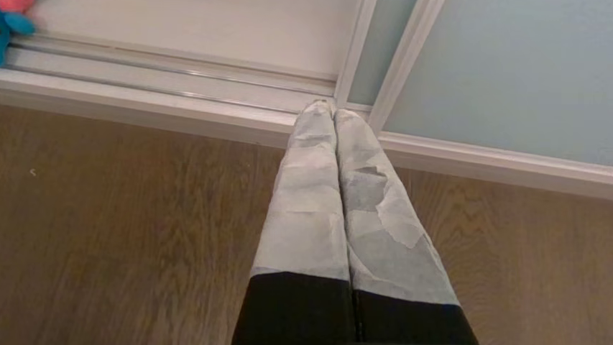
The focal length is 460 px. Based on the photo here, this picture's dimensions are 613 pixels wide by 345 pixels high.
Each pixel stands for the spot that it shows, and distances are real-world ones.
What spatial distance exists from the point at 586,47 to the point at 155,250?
65.6 cm

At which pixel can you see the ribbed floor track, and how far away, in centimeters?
(113, 79), 76.3 centimeters

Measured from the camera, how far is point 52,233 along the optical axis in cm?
73.1

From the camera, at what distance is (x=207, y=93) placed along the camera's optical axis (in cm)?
77.3

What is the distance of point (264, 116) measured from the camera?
2.529 feet

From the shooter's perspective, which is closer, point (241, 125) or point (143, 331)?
point (143, 331)

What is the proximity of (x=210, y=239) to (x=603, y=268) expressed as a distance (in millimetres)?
678

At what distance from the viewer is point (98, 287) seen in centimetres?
71.0

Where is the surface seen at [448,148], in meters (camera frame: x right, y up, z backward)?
(0.233, 0.040, -0.765)

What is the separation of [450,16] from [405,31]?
0.064 m

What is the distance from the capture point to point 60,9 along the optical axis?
786 millimetres

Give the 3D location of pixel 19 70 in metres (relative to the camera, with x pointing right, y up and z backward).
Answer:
(-0.494, 0.174, -0.754)

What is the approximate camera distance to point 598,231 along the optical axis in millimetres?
848

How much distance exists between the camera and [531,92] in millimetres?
602

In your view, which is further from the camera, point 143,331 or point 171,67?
point 171,67

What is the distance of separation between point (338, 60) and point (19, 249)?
611mm

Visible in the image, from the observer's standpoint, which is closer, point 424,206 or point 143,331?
point 143,331

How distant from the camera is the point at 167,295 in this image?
2.358 ft
